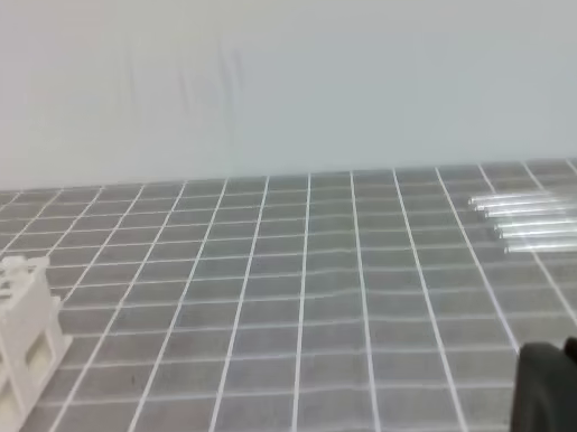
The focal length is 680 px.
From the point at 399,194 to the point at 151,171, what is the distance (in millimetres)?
284

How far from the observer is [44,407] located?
411 mm

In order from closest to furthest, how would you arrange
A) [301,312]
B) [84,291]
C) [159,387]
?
1. [159,387]
2. [301,312]
3. [84,291]

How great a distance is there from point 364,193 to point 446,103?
133 mm

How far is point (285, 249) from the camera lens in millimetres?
588

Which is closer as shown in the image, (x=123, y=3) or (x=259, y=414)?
(x=259, y=414)

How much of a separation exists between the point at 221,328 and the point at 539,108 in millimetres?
441

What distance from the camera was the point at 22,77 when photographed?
75.6 cm

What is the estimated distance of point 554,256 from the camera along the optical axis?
53.5 cm

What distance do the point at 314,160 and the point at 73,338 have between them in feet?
1.189

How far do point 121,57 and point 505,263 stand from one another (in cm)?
44.2

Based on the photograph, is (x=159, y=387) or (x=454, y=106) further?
(x=454, y=106)

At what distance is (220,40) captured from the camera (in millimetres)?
704

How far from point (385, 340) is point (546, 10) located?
40.9 centimetres

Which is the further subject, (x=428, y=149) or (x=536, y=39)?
(x=428, y=149)

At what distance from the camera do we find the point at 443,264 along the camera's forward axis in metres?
0.538

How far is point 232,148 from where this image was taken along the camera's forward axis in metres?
0.759

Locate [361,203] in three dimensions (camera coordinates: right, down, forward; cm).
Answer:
(7.2, -1.3, 67.0)

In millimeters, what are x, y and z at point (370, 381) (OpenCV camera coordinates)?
(49, 100, 407)

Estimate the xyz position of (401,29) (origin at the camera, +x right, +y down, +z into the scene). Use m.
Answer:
(0.113, -0.185, 0.689)

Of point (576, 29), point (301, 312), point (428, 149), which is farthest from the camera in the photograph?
point (428, 149)

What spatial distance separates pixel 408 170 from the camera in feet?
2.449

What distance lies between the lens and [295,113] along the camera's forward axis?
2.412ft
